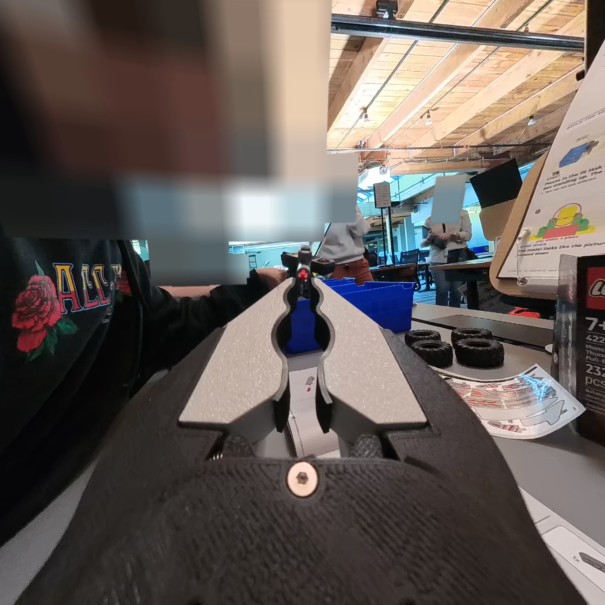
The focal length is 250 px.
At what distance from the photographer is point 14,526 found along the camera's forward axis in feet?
0.60

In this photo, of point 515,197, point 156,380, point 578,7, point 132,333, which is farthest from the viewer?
point 578,7

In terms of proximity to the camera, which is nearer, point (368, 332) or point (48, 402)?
point (368, 332)

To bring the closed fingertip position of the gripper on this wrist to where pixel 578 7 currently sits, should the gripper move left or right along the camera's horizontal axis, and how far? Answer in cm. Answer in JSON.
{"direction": "right", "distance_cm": 316.3}

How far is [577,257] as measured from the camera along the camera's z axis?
18.4cm

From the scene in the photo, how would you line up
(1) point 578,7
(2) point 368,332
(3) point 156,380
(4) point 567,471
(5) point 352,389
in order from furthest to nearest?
(1) point 578,7, (3) point 156,380, (4) point 567,471, (2) point 368,332, (5) point 352,389

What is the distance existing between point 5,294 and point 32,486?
0.16 metres

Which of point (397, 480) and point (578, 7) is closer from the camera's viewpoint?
point (397, 480)

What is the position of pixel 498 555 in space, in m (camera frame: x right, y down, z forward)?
(0.031, 0.041, 0.041)

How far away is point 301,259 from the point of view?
0.499 feet

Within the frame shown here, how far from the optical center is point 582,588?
0.366ft

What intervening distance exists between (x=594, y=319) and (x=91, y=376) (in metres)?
0.47

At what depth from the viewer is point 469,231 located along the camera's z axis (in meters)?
2.83

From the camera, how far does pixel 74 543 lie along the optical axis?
0.04 metres

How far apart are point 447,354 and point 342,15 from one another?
322.0 centimetres

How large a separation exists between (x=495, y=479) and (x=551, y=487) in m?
0.18

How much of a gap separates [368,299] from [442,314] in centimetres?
27.1

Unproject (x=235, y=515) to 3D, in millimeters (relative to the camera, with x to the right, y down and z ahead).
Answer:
(-12, 38, 45)

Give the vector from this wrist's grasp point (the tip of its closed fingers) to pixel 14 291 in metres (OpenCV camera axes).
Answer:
(-0.226, 0.006, 0.047)

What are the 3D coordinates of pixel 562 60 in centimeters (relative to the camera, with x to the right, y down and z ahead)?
(380.6, -354.7, 371.4)

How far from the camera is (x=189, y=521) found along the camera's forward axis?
0.145ft

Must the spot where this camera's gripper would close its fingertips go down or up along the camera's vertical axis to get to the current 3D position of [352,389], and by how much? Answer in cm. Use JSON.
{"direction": "down", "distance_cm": 3.9}

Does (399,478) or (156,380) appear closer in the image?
(399,478)

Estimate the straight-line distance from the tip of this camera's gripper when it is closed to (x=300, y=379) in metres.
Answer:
0.24

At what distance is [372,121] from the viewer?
15.452 feet

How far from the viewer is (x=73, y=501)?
7.76 inches

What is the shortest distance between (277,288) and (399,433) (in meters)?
0.08
